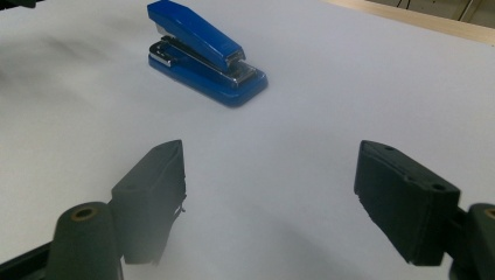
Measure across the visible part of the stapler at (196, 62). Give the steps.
Actual size ≈ 5.6 cm
Opposite edges: (185, 83), (216, 29)
Size in pixels = √((216 − 185)² + (83 − 29)²) = 62 px
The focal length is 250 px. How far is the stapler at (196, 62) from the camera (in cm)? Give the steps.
Depth = focal length × actual size / size in pixels = 250 × 5.6 / 62 = 22.6 cm
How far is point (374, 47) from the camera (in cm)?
27.3
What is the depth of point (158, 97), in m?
0.23
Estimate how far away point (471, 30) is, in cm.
32.9
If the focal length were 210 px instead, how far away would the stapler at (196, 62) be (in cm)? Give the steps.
Depth = focal length × actual size / size in pixels = 210 × 5.6 / 62 = 19.0 cm
